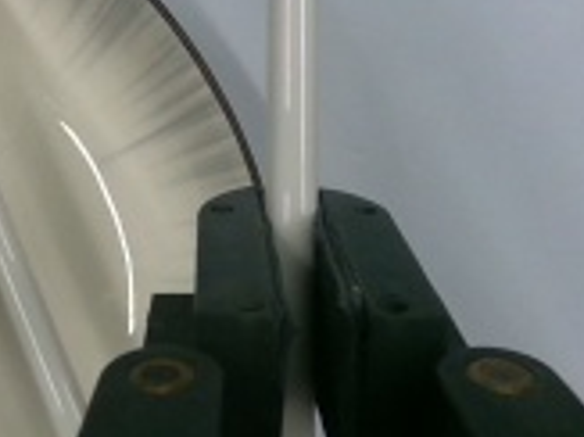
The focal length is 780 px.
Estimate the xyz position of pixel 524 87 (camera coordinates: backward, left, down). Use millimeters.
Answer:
(-179, -51, -29)

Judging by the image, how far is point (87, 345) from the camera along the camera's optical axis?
6.08 inches

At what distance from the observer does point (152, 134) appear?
144mm

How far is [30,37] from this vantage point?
0.473 feet

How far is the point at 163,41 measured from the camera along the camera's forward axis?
5.28 inches

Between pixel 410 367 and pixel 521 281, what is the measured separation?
11.2cm

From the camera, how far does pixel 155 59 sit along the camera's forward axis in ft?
0.448

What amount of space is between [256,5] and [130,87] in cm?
3.7

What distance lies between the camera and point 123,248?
0.154 meters

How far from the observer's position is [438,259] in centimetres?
17.7

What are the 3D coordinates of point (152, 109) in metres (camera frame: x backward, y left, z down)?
(-0.142, 0.026, -0.020)

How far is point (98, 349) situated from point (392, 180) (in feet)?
0.237

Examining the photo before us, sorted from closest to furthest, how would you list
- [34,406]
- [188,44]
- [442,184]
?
[188,44], [34,406], [442,184]

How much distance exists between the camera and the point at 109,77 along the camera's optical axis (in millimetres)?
142

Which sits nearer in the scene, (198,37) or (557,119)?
(198,37)

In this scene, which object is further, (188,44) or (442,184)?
(442,184)

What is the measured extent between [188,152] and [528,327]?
91 millimetres

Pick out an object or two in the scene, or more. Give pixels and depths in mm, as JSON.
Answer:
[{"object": "plate", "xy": [55, 137], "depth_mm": 149}]
